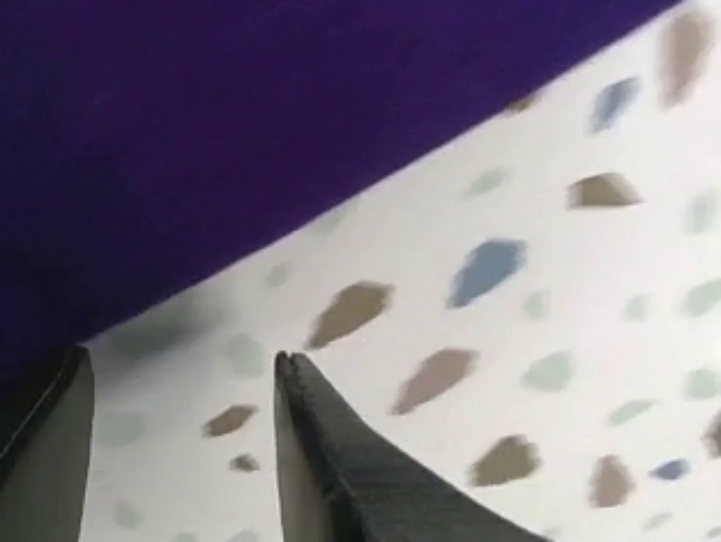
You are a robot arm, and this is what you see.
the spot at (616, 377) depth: 0.231 m
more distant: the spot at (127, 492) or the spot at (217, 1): the spot at (127, 492)
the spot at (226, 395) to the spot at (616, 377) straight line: 0.104 m
